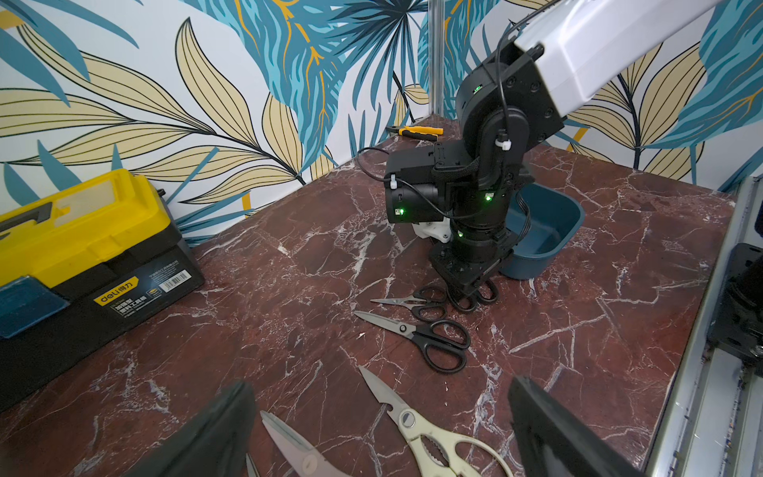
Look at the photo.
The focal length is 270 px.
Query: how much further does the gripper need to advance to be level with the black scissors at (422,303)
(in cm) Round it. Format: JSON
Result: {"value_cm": 26}
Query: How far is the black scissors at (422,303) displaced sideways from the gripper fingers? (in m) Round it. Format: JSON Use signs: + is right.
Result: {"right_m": 0.06}
